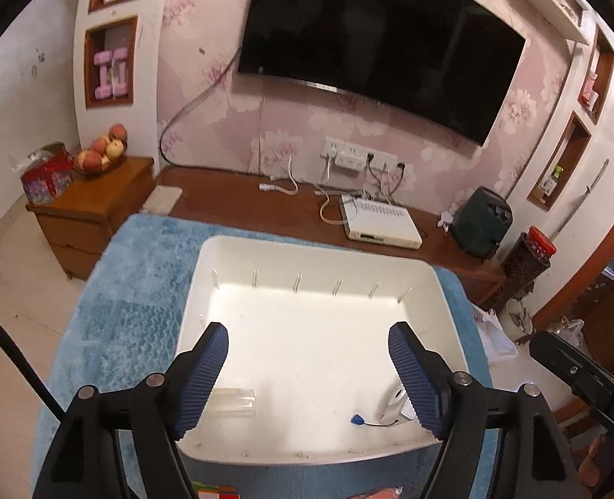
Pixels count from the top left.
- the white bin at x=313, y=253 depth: 13.0 inches.
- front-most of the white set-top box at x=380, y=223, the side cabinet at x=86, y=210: The side cabinet.
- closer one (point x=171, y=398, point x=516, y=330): Point x=171, y=398.
